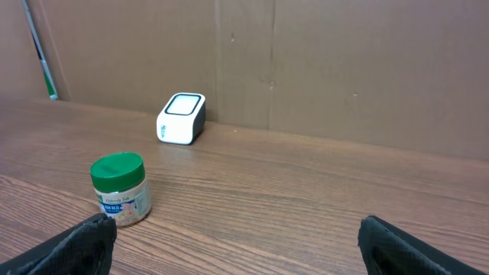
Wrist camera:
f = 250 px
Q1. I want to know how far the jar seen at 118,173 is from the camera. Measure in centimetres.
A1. 31.3 centimetres.

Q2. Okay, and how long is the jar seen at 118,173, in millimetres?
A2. 98 millimetres.

